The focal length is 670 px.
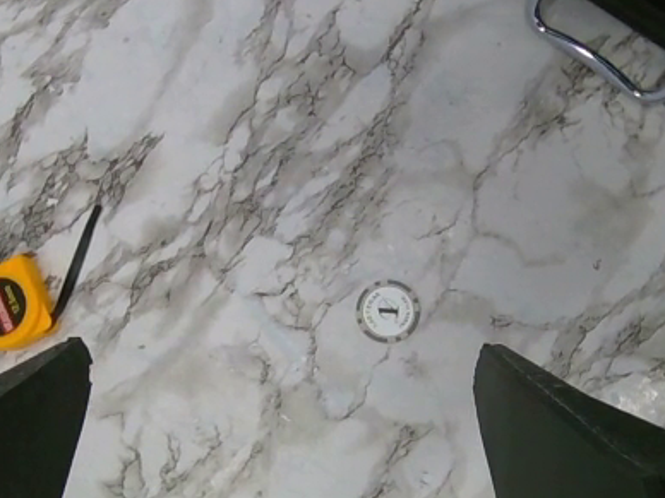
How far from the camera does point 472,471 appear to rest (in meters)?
0.404

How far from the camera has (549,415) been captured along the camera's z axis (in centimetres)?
10.2

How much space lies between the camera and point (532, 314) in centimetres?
41.9

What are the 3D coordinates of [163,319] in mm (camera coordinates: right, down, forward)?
(-113, 47, 444)

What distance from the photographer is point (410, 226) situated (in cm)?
43.9

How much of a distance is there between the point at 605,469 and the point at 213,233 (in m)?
0.389

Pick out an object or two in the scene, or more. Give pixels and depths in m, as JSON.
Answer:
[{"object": "yellow tape measure", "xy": [7, 300], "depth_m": 0.437}, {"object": "marbled worktop", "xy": [273, 64], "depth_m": 0.473}]

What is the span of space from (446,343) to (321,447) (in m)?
0.102

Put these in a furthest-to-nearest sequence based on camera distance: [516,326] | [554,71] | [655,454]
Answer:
[554,71], [516,326], [655,454]

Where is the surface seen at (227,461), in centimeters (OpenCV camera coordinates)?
(-6.7, 13.5, 42.0)

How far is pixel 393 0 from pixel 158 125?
18.5 cm

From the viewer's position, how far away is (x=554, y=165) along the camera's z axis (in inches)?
17.22

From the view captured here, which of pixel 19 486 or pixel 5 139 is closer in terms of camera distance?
pixel 19 486

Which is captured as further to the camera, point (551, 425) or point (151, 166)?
point (151, 166)

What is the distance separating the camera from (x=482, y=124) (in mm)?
448

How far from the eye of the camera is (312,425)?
0.419m

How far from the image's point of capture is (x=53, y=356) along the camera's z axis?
0.130m

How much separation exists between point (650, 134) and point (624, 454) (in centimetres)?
40.0
